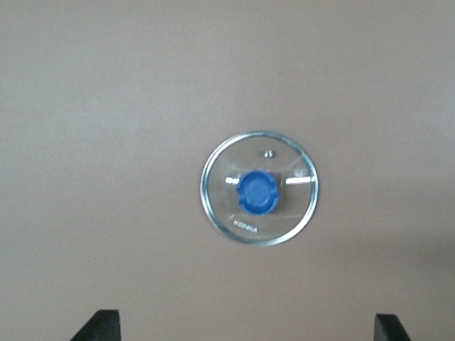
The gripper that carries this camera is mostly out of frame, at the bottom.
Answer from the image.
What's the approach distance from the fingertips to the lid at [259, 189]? 423 mm
